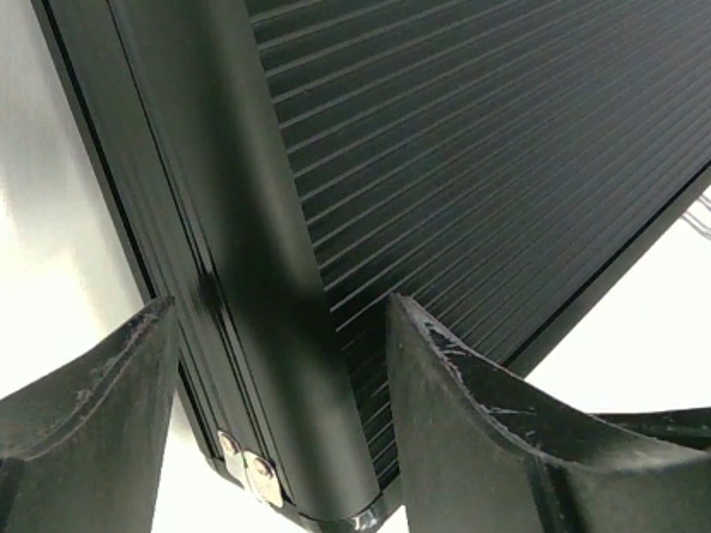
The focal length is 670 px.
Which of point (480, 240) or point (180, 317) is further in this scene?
point (480, 240)

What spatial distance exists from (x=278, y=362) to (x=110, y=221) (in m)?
0.063

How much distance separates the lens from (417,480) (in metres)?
0.118

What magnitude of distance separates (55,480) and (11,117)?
0.101m

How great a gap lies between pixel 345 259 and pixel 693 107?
0.187 meters

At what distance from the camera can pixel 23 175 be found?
14.5 centimetres

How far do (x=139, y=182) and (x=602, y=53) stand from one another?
0.148 m

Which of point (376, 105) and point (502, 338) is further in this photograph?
point (502, 338)

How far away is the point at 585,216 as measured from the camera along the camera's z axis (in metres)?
0.210

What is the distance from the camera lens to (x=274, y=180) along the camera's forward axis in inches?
4.75

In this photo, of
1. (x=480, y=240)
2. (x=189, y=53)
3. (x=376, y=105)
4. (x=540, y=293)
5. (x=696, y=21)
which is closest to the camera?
(x=189, y=53)

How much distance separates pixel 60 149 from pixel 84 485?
9.5cm

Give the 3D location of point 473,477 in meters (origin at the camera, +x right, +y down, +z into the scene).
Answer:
(0.014, 0.025, 0.084)

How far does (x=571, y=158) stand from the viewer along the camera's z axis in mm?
201

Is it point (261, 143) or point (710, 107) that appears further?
point (710, 107)

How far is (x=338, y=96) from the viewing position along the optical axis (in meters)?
0.133

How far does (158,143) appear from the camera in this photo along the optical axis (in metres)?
0.118

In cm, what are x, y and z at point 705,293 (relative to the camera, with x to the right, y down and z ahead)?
(24.4, 1.9, 49.7)

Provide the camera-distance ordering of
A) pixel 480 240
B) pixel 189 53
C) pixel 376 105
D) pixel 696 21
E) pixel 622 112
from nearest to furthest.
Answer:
pixel 189 53, pixel 376 105, pixel 480 240, pixel 622 112, pixel 696 21

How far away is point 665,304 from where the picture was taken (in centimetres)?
44.4

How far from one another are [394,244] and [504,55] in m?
0.061

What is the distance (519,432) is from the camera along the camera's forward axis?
0.262ft

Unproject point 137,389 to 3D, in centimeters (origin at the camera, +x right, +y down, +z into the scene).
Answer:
(-3.6, 2.1, 11.0)
